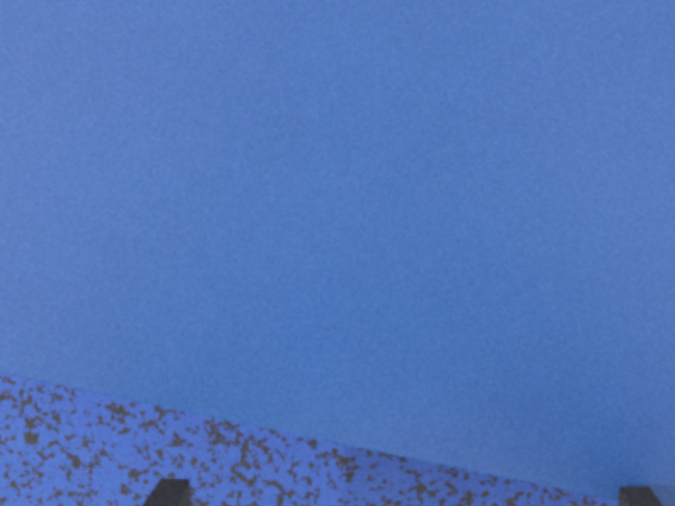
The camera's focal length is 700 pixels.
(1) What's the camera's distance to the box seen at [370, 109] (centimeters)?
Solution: 12.2 cm.
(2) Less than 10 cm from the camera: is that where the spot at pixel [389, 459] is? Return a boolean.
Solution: False
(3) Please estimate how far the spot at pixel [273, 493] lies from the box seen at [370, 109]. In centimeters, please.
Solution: ~9.9 cm
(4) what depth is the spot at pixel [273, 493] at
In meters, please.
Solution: Its depth is about 0.172 m.
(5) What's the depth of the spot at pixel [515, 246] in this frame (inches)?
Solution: Approximately 5.0 in.
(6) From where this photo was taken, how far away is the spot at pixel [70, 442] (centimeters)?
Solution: Roughly 17.1 cm.
